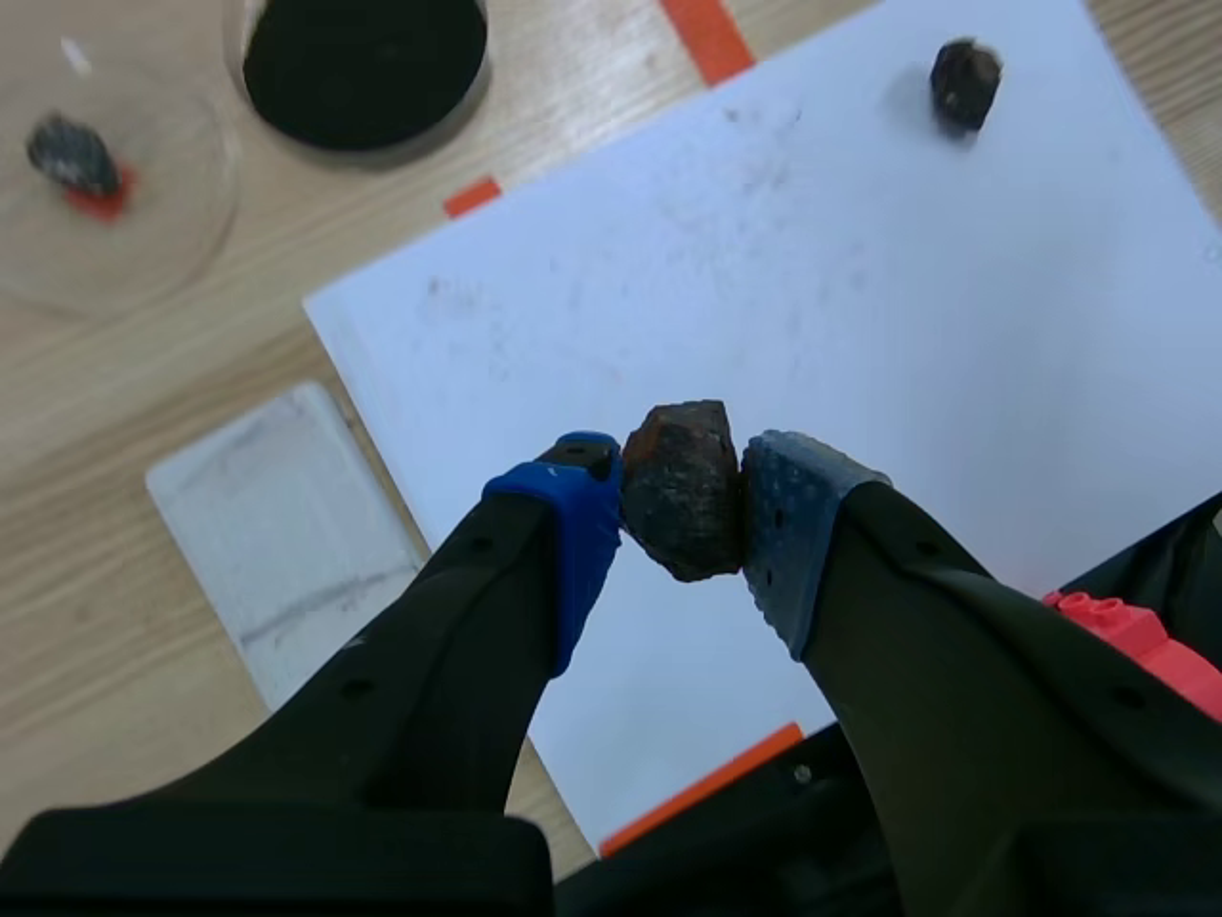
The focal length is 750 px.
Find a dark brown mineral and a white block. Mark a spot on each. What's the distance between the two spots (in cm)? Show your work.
Dark brown mineral: at (684, 491), depth: about 13.2 cm
White block: at (287, 537), depth: about 22.9 cm
Offset across the image: about 11.4 cm
Depth offset = 22.9 - 13.2 = 9.7 cm
Distance = sqrt(offset across the image^2 + depth offset^2) = sqrt(11.4^2 + 9.7^2) = 15.0 cm
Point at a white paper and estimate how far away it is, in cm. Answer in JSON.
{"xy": [842, 325], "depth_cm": 25.8}
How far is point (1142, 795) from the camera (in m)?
0.060
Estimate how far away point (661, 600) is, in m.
0.248
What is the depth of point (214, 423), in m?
0.246
